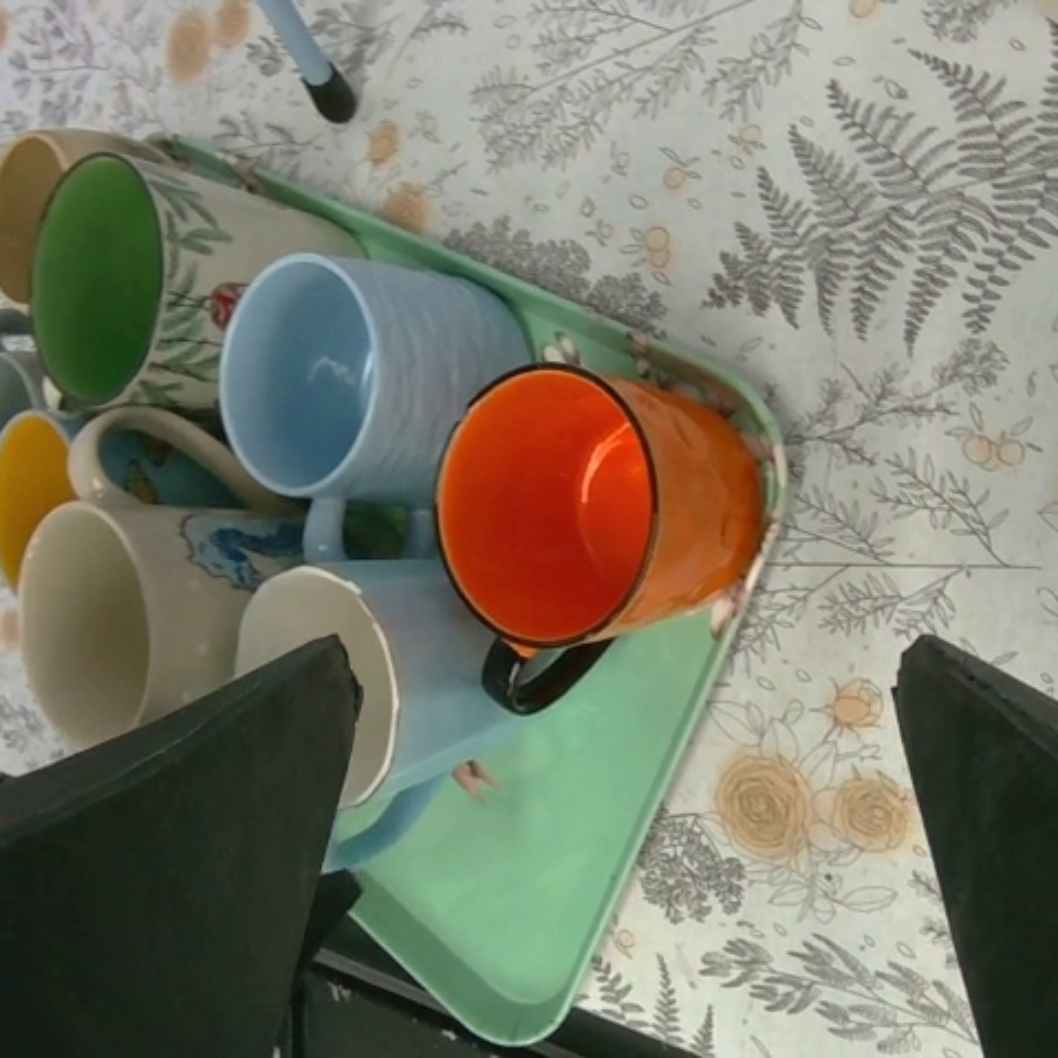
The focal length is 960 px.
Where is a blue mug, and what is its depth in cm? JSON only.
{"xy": [382, 605], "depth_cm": 30.8}
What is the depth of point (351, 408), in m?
0.429
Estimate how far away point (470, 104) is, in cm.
42.3
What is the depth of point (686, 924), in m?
0.381
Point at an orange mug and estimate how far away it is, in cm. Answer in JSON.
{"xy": [596, 472], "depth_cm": 37.8}
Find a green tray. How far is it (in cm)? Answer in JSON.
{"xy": [499, 882], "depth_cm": 42.8}
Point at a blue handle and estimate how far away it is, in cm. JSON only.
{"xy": [375, 838], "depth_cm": 36.5}
